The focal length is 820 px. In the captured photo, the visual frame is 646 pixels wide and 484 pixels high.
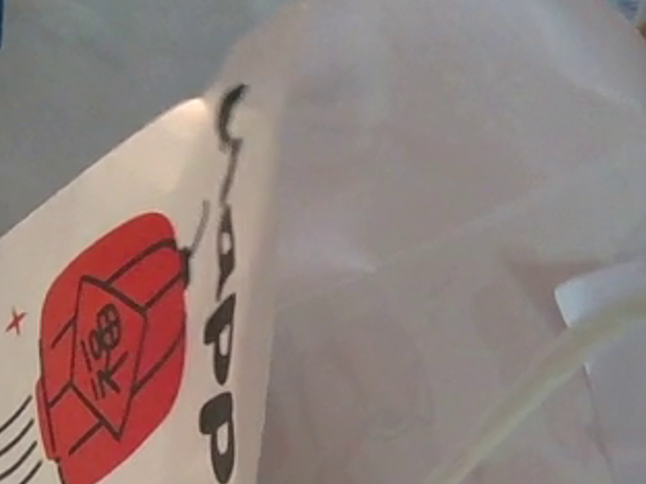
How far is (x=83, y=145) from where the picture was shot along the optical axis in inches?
15.19

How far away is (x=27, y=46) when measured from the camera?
1.263 feet

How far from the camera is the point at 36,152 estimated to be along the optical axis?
1.217 feet

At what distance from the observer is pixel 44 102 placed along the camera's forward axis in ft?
1.250

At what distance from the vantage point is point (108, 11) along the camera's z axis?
0.418 metres

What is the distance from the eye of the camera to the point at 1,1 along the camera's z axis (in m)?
0.310

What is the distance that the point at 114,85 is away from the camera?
1.335 ft
